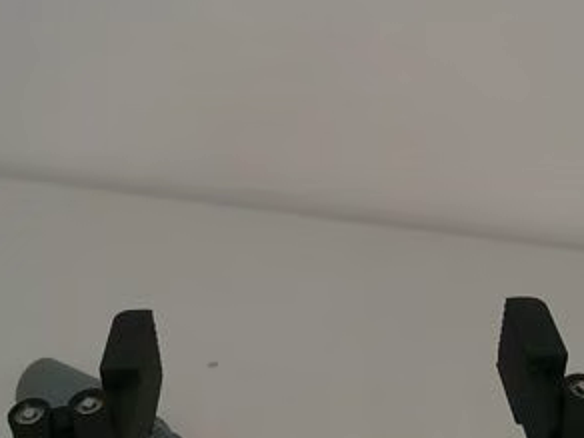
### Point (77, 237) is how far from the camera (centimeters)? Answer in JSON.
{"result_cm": 46.4}

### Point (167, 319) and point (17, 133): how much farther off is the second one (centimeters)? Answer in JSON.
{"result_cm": 11.2}

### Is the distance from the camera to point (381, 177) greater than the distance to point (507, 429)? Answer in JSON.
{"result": true}

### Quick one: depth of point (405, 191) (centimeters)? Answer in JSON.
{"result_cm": 47.3}

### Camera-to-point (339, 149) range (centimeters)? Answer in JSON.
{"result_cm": 46.5}

